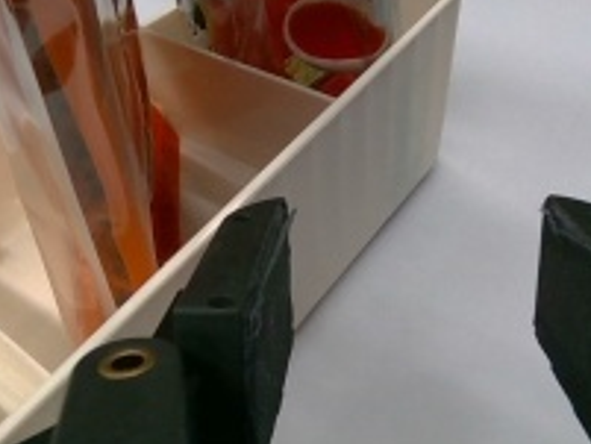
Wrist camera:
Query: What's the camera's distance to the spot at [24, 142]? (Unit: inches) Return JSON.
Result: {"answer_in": 5.0}
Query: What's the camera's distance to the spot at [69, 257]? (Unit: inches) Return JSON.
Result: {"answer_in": 5.9}
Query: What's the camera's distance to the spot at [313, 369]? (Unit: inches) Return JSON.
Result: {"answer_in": 8.9}
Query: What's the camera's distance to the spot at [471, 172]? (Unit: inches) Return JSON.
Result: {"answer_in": 11.0}
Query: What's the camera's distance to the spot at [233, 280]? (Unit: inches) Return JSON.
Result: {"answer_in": 3.1}
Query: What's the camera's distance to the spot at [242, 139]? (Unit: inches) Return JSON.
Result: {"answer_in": 10.8}
